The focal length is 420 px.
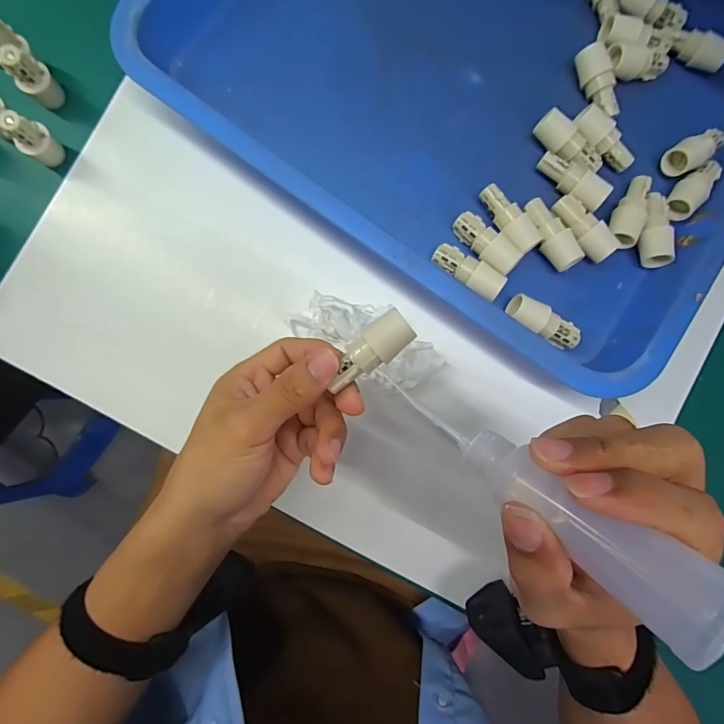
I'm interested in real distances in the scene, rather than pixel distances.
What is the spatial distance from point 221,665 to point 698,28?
579mm

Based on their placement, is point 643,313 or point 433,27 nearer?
point 643,313

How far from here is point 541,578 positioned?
0.496ft

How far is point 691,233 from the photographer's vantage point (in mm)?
308

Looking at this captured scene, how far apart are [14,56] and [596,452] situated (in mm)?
419

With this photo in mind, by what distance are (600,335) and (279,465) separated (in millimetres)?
250

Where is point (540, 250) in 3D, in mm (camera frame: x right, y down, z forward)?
(130, -81, 306)

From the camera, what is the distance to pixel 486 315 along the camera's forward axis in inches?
10.76

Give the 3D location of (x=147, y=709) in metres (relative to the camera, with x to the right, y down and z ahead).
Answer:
(-0.160, 0.260, 0.314)

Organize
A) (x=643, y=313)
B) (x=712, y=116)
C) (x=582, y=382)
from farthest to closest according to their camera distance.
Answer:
1. (x=712, y=116)
2. (x=643, y=313)
3. (x=582, y=382)

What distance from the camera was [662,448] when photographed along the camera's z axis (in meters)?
0.144

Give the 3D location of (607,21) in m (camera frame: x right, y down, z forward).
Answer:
(0.192, -0.266, 0.327)

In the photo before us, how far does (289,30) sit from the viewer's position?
322mm

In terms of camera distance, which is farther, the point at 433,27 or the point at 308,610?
the point at 308,610

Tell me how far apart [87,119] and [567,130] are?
0.371m

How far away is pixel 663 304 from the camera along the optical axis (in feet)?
0.958

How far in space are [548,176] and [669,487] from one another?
252 mm

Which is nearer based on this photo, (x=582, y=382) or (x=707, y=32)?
(x=582, y=382)

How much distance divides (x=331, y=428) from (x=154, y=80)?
25.7 centimetres

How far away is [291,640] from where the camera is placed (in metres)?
0.337

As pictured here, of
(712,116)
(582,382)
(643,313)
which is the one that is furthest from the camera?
(712,116)

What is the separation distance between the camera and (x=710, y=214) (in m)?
0.306

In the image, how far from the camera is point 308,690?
0.304 metres
